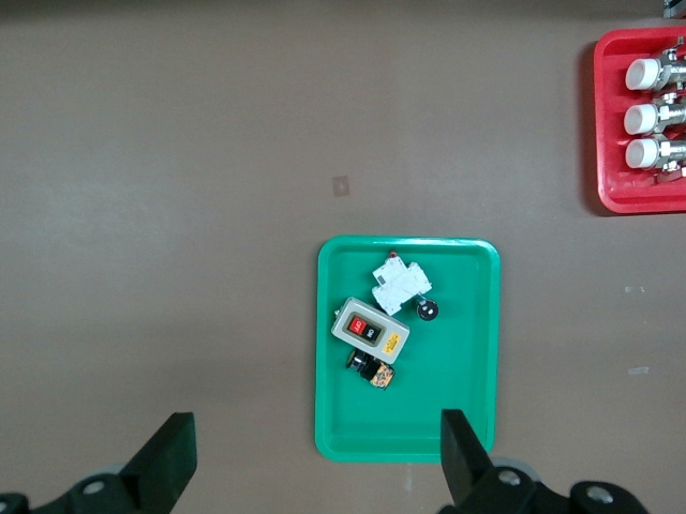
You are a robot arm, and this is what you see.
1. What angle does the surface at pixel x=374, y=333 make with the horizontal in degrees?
5
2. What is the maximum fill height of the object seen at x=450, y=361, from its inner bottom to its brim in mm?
25
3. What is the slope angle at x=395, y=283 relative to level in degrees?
2
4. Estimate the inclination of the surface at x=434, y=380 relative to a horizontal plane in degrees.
1
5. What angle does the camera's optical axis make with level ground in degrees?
88
